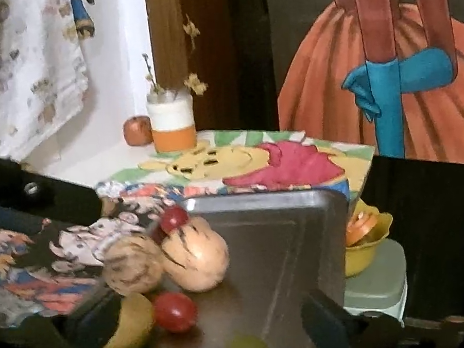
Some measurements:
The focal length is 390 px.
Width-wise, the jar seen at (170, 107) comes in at 8 centimeters.
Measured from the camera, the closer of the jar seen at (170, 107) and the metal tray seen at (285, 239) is the metal tray.
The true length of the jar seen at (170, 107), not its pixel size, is 11 centimeters.
